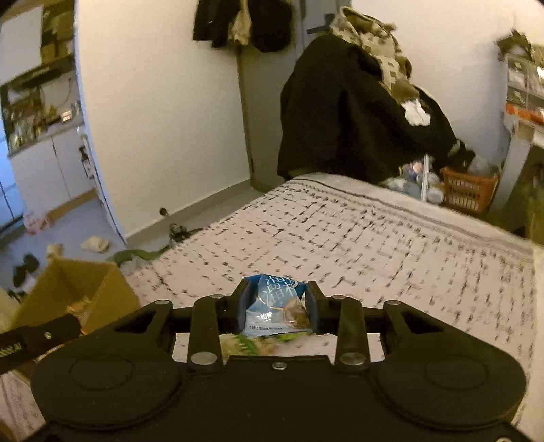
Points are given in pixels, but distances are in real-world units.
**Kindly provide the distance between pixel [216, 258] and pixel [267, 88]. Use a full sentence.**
Pixel [216, 258] and pixel [267, 88] are 45.7 inches apart.

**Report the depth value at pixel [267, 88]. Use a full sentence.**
Pixel [267, 88] is at a depth of 49.2 inches.

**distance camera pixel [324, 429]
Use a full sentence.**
In camera coordinates, pixel [324, 429] has a depth of 1.4 inches.

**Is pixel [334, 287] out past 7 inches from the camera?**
Yes.

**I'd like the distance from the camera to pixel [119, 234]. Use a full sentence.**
In camera coordinates, pixel [119, 234] has a depth of 51.0 inches.

